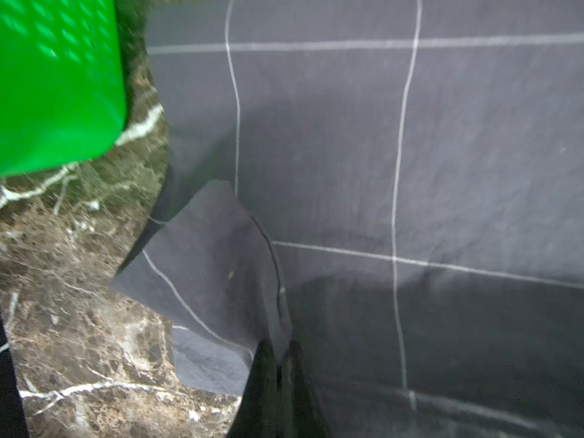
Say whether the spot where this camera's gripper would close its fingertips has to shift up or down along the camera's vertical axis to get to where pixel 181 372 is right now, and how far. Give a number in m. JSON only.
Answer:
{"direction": "down", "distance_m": 0.053}

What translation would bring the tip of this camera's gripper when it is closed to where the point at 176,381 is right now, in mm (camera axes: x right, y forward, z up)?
(-84, 87, -66)

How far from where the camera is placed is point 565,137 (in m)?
0.097

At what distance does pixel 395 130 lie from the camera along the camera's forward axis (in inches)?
4.36

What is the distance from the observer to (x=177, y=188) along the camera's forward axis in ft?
0.509

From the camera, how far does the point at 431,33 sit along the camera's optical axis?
0.102 m

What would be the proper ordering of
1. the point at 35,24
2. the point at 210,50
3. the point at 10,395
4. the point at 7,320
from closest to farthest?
1. the point at 35,24
2. the point at 210,50
3. the point at 7,320
4. the point at 10,395

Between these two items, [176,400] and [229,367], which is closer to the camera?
[229,367]

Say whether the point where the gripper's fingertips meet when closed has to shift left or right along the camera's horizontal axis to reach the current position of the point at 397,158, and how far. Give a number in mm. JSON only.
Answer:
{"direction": "right", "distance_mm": 50}

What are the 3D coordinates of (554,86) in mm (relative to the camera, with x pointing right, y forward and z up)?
(101, 96, 48)

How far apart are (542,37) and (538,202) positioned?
59 mm

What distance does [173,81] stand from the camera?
0.143 metres

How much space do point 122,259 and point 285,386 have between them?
0.160 m

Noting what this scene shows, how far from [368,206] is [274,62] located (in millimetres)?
81

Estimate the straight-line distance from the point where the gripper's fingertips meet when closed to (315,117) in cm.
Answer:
10.0

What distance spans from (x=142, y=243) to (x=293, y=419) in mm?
149

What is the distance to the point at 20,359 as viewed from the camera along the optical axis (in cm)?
21.9

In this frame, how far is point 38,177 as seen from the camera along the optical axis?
18.4 cm

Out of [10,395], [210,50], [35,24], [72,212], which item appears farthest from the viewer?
[10,395]

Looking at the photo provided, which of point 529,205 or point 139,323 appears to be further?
point 139,323

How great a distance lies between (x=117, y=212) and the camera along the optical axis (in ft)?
0.567

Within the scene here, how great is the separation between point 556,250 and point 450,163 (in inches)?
2.03

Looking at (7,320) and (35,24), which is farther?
(7,320)

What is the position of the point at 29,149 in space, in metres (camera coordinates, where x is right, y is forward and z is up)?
(-0.117, 0.106, 0.029)

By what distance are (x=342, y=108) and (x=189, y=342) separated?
0.550ft

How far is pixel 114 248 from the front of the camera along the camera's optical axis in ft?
0.584

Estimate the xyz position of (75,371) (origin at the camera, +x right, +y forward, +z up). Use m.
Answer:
(-0.184, 0.205, -0.121)
